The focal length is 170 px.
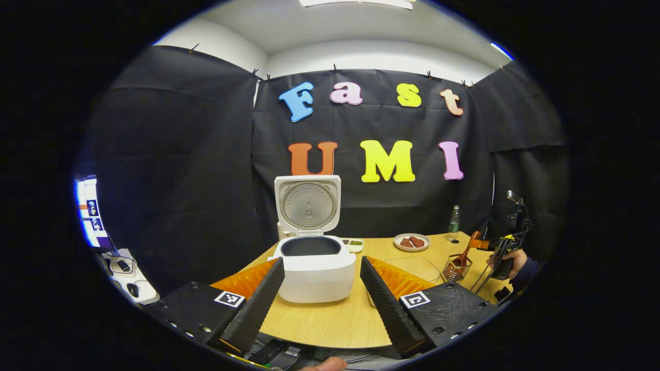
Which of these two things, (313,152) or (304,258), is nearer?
(304,258)

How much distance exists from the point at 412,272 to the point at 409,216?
1.646 feet

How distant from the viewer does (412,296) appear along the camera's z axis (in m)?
0.063

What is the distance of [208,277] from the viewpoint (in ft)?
1.957

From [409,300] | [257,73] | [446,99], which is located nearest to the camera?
[409,300]

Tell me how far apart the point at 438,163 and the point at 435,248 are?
1.865 ft

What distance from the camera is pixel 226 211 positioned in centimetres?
79.9

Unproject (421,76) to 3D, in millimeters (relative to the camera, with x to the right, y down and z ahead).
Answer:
(686, -928, 798)

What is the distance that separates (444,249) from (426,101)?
1023 millimetres

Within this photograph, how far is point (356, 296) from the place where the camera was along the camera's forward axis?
0.374m

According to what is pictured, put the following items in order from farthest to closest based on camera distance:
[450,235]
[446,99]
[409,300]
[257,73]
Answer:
1. [257,73]
2. [446,99]
3. [450,235]
4. [409,300]

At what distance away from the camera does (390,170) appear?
0.929 m

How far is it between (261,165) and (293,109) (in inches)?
19.16

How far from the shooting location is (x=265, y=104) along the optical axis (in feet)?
3.263

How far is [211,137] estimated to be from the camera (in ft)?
2.282

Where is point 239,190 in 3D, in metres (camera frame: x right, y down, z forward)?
(-0.539, 0.022, 0.893)

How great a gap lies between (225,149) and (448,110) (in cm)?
143.8

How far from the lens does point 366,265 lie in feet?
0.410

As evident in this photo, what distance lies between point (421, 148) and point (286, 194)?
840mm

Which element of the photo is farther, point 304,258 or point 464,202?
point 464,202

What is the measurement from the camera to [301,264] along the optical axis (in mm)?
334

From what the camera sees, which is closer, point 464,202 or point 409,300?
point 409,300

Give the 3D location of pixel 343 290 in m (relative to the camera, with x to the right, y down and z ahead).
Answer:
(0.037, 0.297, 0.338)
